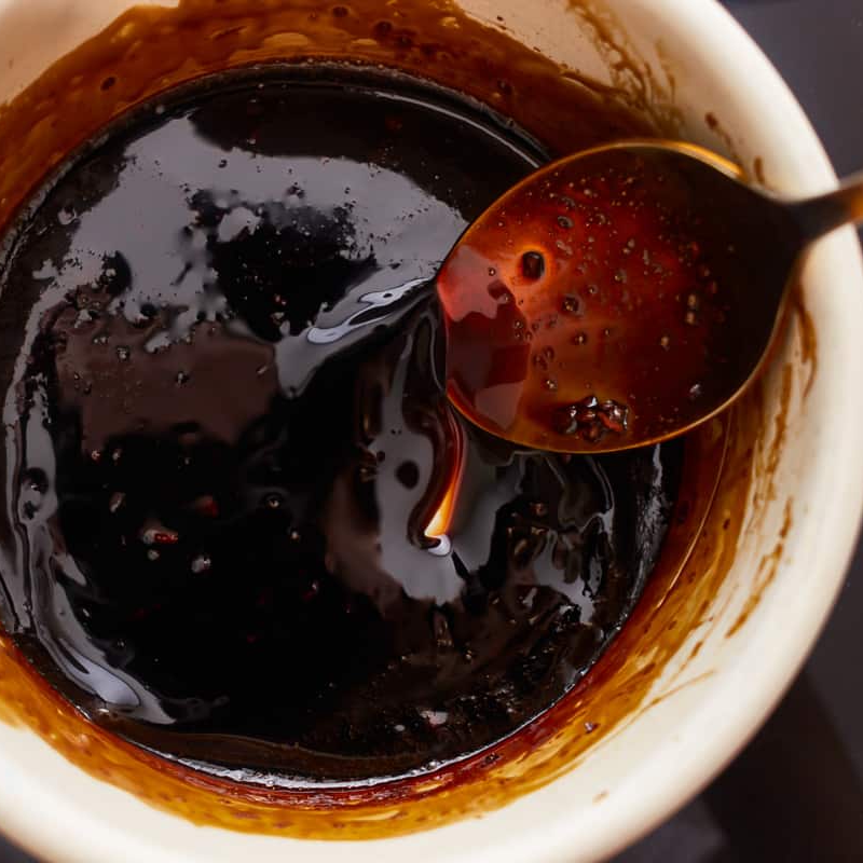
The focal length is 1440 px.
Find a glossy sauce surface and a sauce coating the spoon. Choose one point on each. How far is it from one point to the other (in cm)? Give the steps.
Glossy sauce surface: pixel (278, 442), depth ≈ 21.9 cm
Sauce coating the spoon: pixel (614, 298), depth ≈ 20.3 cm
Offset in the image plane ≈ 5.2 cm
Depth offset = 21.9 − 20.3 = 1.6 cm
Total distance = √(offset in the image plane² + depth offset²) = √(5.2² + 1.6²) = 5.4 cm
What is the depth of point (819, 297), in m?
0.176
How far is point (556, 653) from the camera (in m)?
0.222
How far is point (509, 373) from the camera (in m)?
0.210
